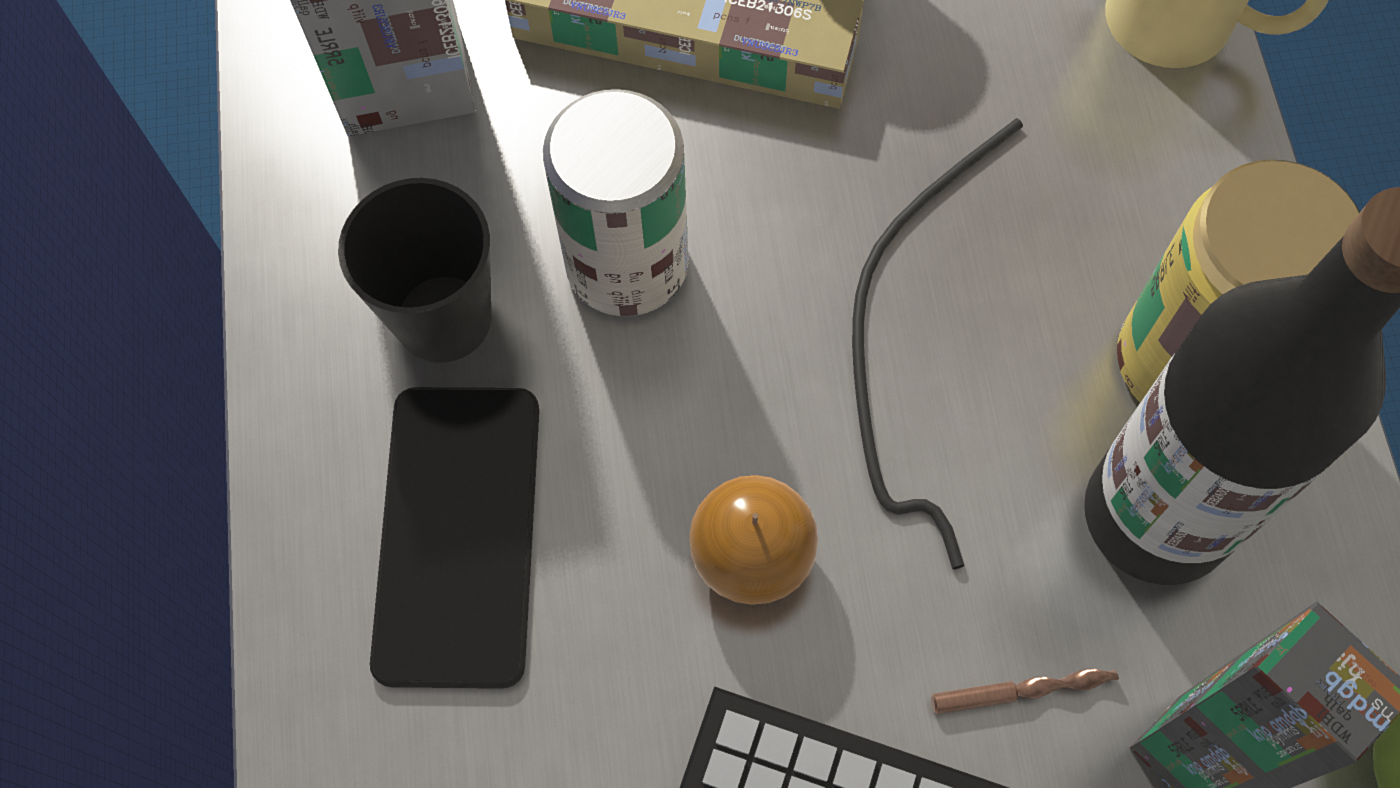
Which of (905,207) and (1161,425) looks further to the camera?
(905,207)

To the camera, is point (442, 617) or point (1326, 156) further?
point (1326, 156)

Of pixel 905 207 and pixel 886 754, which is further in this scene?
pixel 905 207

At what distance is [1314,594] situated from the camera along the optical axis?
75.8 centimetres

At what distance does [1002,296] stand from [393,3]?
0.347m

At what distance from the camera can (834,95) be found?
2.796ft

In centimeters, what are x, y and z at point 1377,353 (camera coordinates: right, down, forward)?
(24.6, -1.5, 56.1)

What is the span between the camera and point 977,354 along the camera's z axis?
2.650 feet

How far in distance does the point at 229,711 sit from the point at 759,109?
735 millimetres

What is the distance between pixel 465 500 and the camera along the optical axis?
30.41 inches

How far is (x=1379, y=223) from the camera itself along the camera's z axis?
0.496 m

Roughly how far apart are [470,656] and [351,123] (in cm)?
30.6

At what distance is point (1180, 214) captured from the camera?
837 millimetres

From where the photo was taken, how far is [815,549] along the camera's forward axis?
28.85 inches

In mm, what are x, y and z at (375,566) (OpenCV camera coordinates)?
(-161, 86, 769)

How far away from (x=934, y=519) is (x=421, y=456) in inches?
10.23

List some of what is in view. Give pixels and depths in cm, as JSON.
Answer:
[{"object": "can", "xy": [619, 200], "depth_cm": 70.6}, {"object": "cup", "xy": [422, 265], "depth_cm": 81.1}]

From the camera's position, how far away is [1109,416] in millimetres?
794
